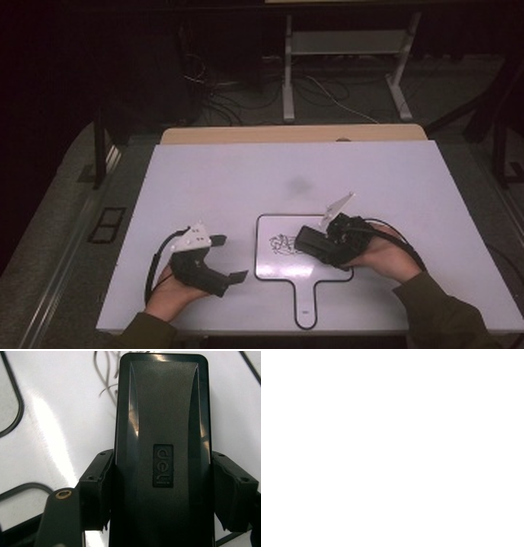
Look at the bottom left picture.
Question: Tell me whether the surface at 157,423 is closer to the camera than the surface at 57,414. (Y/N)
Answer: Y

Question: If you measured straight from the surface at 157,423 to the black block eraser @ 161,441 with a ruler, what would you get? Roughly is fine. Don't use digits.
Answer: one centimetre

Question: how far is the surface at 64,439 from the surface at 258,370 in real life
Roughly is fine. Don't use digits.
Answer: fifteen centimetres

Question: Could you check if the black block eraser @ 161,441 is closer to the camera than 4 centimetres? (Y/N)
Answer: N

